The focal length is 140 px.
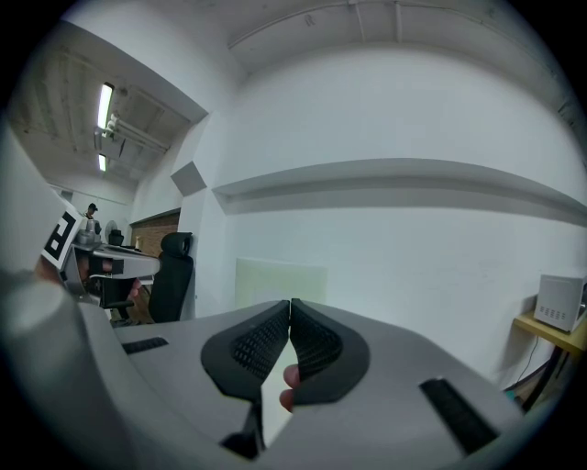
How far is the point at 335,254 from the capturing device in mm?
632

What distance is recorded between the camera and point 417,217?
1.642ft

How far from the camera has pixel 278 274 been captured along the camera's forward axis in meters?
0.313

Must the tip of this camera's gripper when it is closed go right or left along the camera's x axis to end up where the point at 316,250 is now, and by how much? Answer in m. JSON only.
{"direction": "right", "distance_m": 0.117}

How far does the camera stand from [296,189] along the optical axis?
764mm

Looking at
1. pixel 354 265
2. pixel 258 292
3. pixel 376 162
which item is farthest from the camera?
pixel 354 265

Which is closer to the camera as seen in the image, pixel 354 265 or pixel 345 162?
pixel 345 162

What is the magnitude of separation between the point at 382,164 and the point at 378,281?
501 mm

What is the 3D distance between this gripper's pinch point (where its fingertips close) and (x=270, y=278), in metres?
0.226

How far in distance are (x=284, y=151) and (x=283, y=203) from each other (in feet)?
0.917

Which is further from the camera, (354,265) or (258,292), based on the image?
(354,265)

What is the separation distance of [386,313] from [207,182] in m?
1.273

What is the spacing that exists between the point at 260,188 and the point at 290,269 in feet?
2.223

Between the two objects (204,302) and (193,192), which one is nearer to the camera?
(204,302)

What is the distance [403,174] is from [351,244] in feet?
1.363

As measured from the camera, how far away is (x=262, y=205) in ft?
2.773

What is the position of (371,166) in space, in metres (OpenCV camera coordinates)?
(0.327, -0.275, 0.518)

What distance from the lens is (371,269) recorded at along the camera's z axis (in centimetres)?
55.5

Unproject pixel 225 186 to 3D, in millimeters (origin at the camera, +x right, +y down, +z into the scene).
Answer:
(-452, -287, 822)

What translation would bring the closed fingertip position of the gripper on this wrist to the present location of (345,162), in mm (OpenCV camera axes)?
(217, -334, 413)

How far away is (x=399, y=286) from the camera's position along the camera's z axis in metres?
0.492

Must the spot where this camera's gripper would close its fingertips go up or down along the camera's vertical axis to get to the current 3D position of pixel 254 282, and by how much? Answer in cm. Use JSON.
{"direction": "down", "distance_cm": 7.7}

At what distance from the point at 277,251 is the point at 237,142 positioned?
0.784 meters

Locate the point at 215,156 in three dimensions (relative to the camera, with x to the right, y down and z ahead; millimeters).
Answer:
(-582, -551, 872)

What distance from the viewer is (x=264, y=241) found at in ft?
2.617

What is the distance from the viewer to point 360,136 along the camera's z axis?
489 mm

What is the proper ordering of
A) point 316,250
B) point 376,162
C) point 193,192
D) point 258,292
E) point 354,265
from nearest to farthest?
point 258,292
point 376,162
point 354,265
point 316,250
point 193,192
